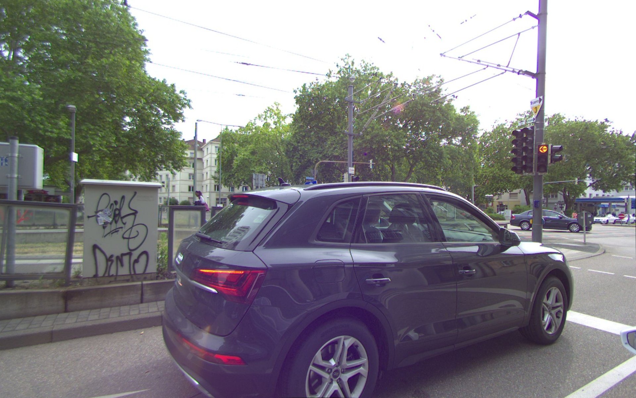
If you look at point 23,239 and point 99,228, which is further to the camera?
point 23,239

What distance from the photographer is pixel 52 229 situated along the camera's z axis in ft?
34.7

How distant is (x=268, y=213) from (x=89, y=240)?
119 inches

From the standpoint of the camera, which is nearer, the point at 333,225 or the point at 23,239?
the point at 333,225

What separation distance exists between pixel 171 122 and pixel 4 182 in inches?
1509

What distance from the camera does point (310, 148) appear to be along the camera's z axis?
45.3 meters

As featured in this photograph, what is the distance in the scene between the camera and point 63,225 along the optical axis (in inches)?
151

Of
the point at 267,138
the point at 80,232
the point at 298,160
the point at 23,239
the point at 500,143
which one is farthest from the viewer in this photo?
the point at 500,143

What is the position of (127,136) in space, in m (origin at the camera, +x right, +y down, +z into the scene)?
(-17.42, -5.64, 29.49)

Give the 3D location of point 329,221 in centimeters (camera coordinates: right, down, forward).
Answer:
(7, 14, 244)

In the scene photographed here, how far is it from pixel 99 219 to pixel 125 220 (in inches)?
11.0

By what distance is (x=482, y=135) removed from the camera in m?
76.3

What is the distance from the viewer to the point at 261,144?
55.0m

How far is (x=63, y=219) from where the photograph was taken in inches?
150

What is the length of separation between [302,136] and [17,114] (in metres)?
34.5

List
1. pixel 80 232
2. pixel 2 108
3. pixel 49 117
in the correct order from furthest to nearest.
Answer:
pixel 49 117, pixel 2 108, pixel 80 232

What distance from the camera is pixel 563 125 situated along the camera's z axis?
5823 cm

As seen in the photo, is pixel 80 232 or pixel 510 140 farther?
pixel 510 140

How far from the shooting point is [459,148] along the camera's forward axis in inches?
1642

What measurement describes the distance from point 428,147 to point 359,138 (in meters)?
7.70

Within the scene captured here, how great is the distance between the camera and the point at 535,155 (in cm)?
968

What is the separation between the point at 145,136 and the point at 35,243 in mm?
22845

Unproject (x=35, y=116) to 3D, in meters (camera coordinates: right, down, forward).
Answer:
(-18.51, -5.28, 21.22)
